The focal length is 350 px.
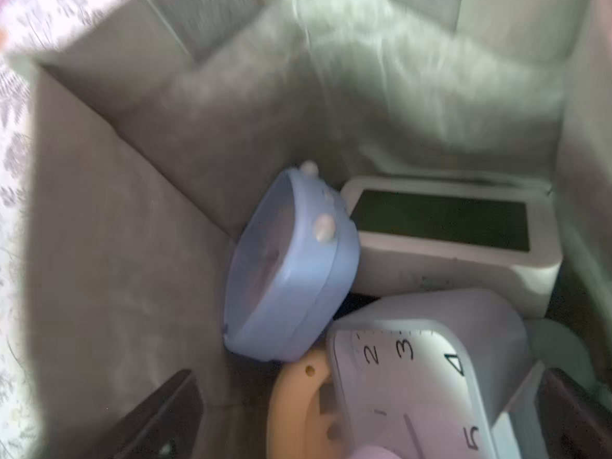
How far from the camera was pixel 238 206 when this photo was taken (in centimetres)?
22.1

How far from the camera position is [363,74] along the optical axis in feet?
0.567

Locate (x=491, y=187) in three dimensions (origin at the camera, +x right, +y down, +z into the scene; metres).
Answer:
(0.113, -0.024, 0.196)

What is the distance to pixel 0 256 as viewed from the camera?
0.472 m

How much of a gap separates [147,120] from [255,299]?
0.309 feet

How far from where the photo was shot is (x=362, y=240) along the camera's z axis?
20.7 cm

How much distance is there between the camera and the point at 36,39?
1.716ft

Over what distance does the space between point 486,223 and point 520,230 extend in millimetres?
18

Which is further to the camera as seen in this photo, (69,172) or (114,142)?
(114,142)

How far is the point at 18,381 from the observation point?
43.5 cm

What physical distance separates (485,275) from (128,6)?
18.9 cm

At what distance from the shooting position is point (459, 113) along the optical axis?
15.2 cm

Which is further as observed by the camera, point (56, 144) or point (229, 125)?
point (229, 125)

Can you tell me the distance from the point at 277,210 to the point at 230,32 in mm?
89

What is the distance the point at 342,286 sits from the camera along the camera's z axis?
0.635 feet

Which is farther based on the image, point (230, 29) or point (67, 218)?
point (230, 29)

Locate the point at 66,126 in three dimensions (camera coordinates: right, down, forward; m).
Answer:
(-0.074, -0.031, 0.123)

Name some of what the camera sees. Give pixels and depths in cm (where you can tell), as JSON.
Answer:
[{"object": "blue round alarm clock", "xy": [291, 277], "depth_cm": 18.4}, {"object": "white digital clock", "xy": [442, 234], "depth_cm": 19.0}, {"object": "pale square alarm clock", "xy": [415, 402]}]
